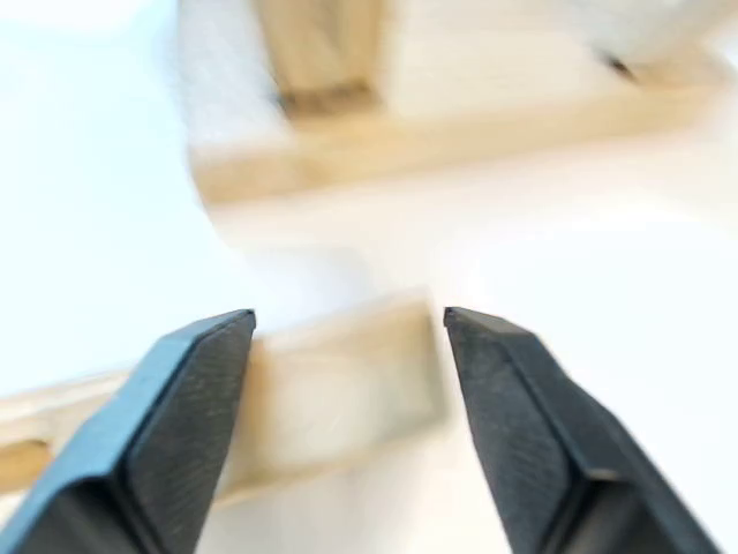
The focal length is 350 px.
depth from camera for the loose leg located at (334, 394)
9.8 centimetres
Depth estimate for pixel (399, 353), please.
10.3 centimetres
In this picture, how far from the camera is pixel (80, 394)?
9.0 centimetres
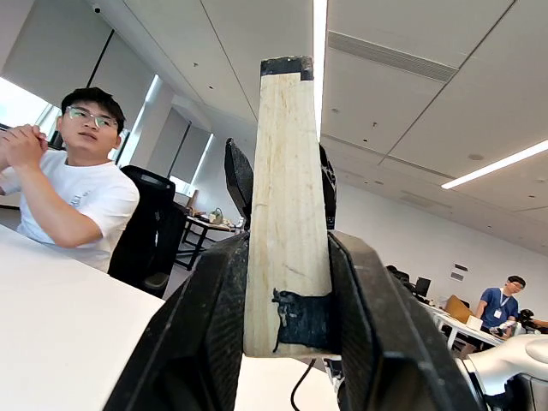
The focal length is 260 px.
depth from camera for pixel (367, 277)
6.3 centimetres
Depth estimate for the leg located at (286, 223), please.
9.4 centimetres
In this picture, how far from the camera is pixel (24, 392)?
34.5 centimetres
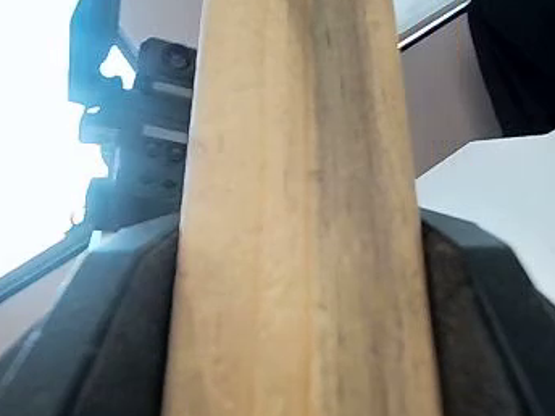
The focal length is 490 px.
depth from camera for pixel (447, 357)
6.9 centimetres
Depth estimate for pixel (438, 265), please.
7.4 centimetres
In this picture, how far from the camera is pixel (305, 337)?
7.2 centimetres
